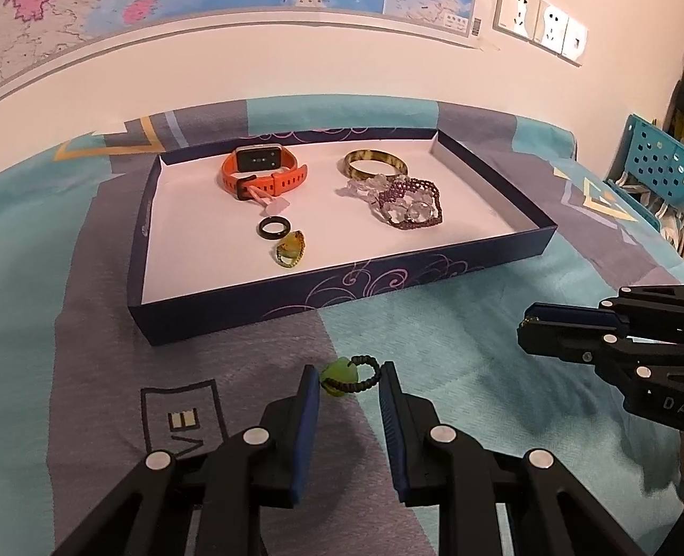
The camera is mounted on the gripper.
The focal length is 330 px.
Okay, how far behind the surface at (567, 420) does the surface at (477, 312) sit?
[A] 5.1 cm [B] 8.3 cm
A

Okay, how far behind the surface at (256, 304) does the surface at (462, 204) sit?
[A] 12.0 cm [B] 7.6 cm [C] 18.7 cm
A

Depth reading at the surface at (245, 321)?
[A] 8.2 cm [B] 33.9 cm [C] 16.7 cm
C

Tell me the distance from the camera to the surface at (162, 328).
[A] 14.6 cm [B] 3.9 cm [C] 7.6 cm
A

What's the distance from my viewpoint to the surface at (209, 363)?
[A] 3.5 cm [B] 15.1 cm [C] 7.2 cm [D] 31.5 cm
B

Estimate, in the real 3D scene, the distance from the surface at (162, 328) to the surface at (256, 304).
[A] 9.8 cm [B] 1.4 cm [C] 2.7 cm [D] 5.1 cm
D

Estimate the true distance between the surface at (245, 321) and the surface at (209, 363).
[A] 6.1 cm [B] 12.5 cm [C] 3.0 cm [D] 1.5 cm
C

Estimate, in the real 3D scene, the distance from the surface at (477, 312) to the surface at (567, 420).
[A] 8.9 cm [B] 5.8 cm
A

